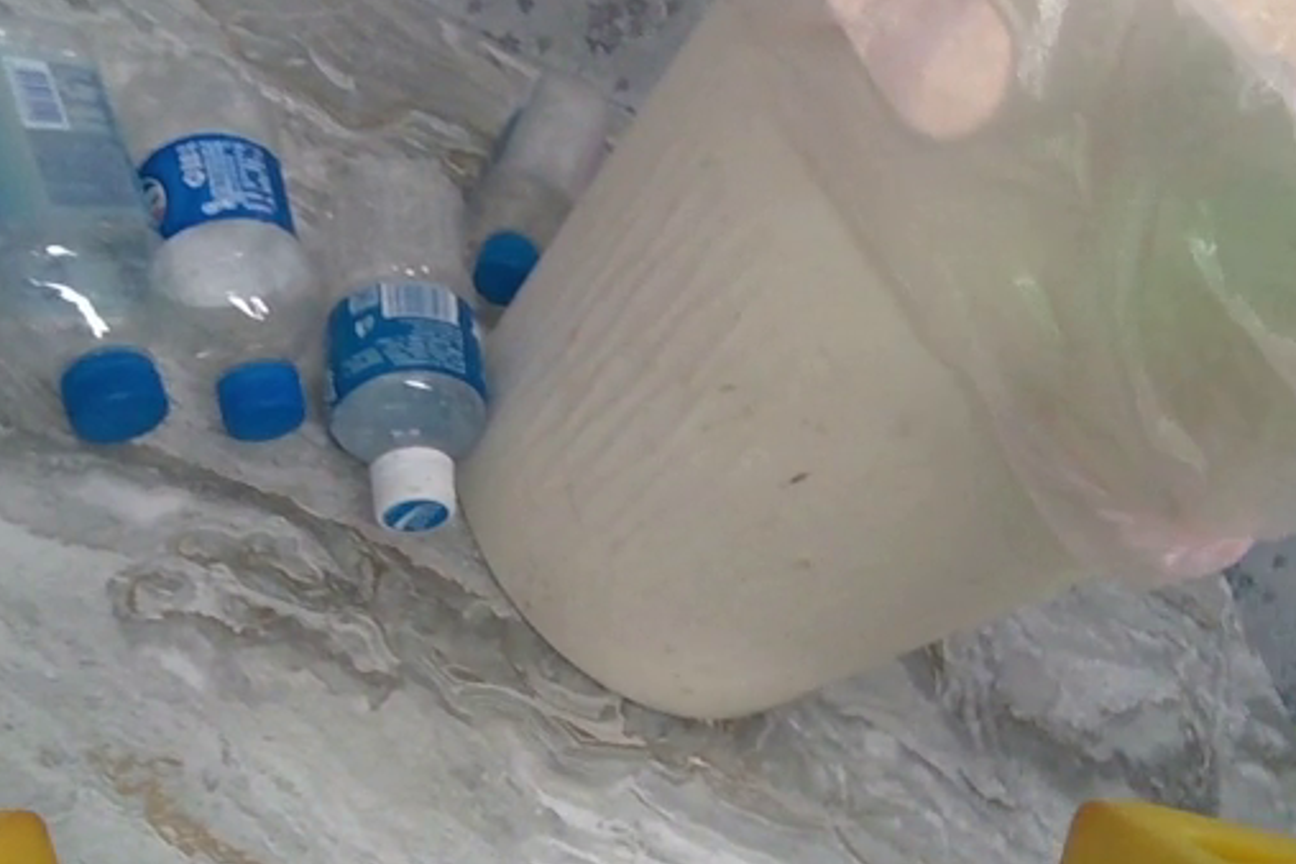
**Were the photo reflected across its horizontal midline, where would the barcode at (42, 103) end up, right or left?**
Left.

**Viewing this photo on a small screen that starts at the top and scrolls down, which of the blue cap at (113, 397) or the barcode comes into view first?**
The barcode.

